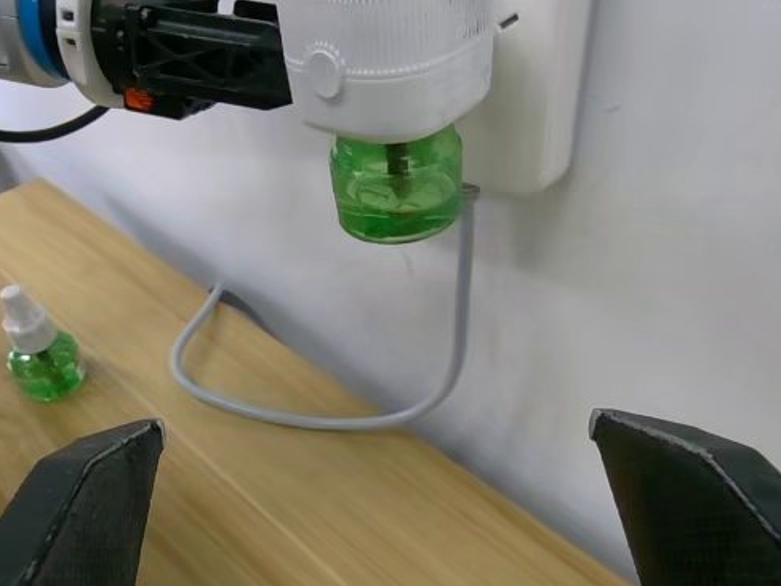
Report the depth value at the bottle at pixel (44, 362). Round it.
From where the picture was taken, the bottle at pixel (44, 362) is about 39cm away.
need width of the white cap at pixel (29, 330)
Round it.
The white cap at pixel (29, 330) measures 3cm across.
Can I get the width of the bottle at pixel (44, 362)? Round it.
The real-world width of the bottle at pixel (44, 362) is close to 4cm.
How far does the camera sit from the white cap at pixel (29, 330)? Round it.
The white cap at pixel (29, 330) sits 38cm from the camera.
